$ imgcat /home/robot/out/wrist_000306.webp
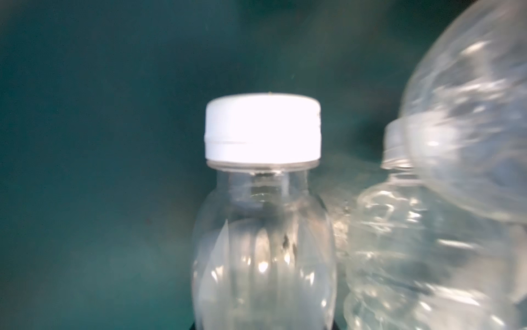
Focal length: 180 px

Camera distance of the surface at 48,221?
about 124 millimeters

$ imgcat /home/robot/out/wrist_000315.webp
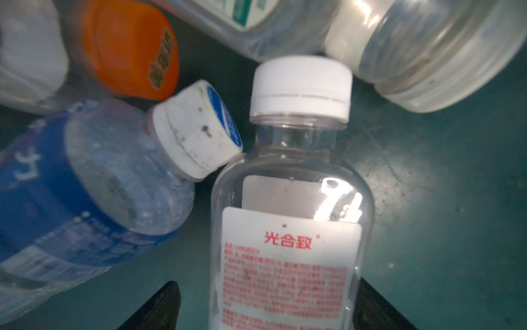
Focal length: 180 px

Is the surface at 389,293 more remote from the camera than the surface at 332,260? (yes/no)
yes

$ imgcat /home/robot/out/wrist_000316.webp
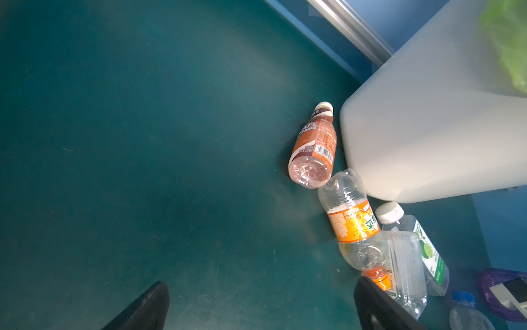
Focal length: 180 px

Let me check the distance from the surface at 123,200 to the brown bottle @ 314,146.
about 211 millimeters

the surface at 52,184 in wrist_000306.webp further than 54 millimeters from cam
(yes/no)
yes

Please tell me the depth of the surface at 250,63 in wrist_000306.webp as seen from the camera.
about 103 millimeters

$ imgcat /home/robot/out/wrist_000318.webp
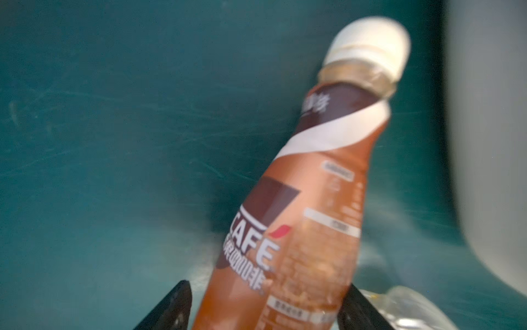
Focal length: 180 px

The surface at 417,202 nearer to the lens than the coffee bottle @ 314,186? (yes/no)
no

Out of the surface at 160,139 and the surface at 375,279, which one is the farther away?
the surface at 375,279

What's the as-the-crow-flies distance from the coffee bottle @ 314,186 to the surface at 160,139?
about 91 millimeters

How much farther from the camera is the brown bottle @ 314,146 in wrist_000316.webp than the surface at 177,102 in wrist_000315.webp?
164 millimeters

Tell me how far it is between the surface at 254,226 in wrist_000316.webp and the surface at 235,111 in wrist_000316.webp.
about 149 millimeters

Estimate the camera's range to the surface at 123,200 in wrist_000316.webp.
about 174 millimeters

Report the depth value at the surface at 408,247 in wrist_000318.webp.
about 124 millimeters

